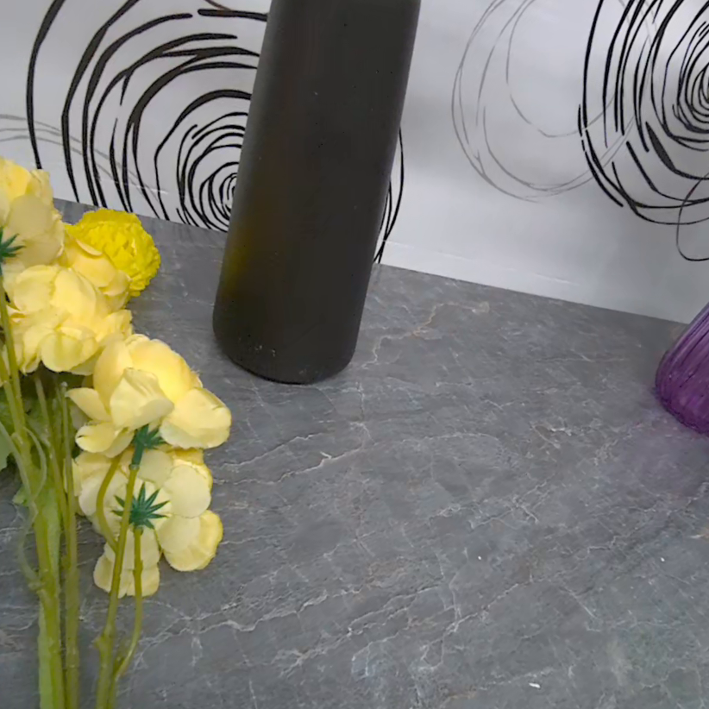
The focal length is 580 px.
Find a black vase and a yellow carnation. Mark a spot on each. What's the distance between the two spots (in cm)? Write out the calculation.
Black vase: pixel (329, 90), depth ≈ 29.0 cm
Yellow carnation: pixel (111, 230), depth ≈ 36.4 cm
Gap in the image plane ≈ 15.5 cm
Depth gap = 36.4 - 29.0 = 7.4 cm
Distance = √(gap in the image plane² + depth gap²) = √(15.5² + 7.4²) = 17.2 cm
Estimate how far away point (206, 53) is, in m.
0.470
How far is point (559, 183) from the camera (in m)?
0.627
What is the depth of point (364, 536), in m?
0.314
